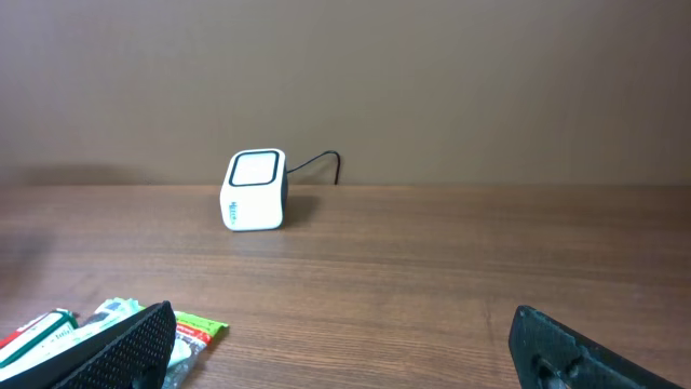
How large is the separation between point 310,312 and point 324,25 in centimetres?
41.6

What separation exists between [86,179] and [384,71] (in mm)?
672

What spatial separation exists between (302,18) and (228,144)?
0.26m

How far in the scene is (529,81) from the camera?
20.37 inches

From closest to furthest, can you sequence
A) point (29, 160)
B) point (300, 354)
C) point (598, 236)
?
point (300, 354) → point (598, 236) → point (29, 160)

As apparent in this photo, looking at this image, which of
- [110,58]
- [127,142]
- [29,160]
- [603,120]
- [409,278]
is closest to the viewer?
[409,278]

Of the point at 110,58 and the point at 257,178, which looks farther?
the point at 110,58

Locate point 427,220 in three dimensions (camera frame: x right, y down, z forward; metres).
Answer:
(0.122, 0.040, 0.504)

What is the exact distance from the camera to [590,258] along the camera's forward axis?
402mm

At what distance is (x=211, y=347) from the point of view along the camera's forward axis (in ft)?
1.06

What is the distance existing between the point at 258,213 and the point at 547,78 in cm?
46.6

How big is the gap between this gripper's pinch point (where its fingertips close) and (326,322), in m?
0.27

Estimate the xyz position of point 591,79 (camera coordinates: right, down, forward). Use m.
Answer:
(0.360, -0.165, 0.502)

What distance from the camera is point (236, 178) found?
1.712 ft

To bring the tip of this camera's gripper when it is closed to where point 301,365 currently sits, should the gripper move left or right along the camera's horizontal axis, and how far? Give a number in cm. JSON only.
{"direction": "left", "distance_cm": 3.5}

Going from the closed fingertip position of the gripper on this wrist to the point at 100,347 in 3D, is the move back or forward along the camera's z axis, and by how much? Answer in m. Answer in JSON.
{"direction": "back", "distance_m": 0.027}

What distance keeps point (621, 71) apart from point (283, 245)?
0.53 metres

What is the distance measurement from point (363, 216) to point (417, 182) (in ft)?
0.48

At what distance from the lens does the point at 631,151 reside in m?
0.54

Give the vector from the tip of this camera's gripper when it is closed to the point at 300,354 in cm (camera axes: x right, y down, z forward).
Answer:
(-3.7, 10.9, 21.5)

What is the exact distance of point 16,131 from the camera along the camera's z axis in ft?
2.38

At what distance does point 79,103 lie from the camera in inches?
26.36

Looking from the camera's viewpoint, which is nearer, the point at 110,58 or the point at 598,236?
the point at 598,236

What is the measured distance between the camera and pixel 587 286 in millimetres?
361

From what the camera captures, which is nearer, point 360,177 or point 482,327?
point 482,327

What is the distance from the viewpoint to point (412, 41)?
1.706ft

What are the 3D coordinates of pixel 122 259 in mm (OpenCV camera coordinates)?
(-298, 90, 471)
